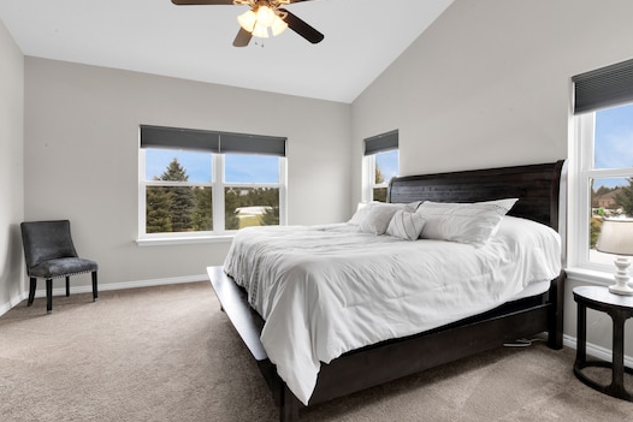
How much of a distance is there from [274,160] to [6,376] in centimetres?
362

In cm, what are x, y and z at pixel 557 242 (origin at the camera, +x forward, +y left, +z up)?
(243, -185, -23)

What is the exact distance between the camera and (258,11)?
2040 mm

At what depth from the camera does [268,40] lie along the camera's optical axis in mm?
3658

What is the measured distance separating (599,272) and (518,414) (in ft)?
4.63

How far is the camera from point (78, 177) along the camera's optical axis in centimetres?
386

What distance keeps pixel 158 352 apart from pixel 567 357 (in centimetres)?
302

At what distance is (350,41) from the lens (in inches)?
148

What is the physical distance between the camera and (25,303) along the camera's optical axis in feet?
11.6

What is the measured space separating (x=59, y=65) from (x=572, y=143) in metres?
5.27

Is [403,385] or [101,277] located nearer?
[403,385]

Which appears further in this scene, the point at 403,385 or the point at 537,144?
the point at 537,144

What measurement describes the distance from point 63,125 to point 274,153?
2.56 metres

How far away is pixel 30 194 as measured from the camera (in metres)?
3.69

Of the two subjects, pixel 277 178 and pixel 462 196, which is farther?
pixel 277 178

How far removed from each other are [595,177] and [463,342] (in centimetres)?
168

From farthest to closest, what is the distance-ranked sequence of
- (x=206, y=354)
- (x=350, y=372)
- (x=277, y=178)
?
(x=277, y=178)
(x=206, y=354)
(x=350, y=372)

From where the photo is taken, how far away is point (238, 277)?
277 cm

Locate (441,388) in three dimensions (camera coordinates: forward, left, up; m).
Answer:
(1.99, -0.76, -1.08)

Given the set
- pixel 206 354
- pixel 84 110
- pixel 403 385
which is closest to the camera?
pixel 403 385

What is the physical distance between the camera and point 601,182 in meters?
2.43

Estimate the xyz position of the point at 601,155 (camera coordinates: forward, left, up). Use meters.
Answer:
(2.44, -2.21, 0.43)

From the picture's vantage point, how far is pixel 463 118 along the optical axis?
10.8 feet
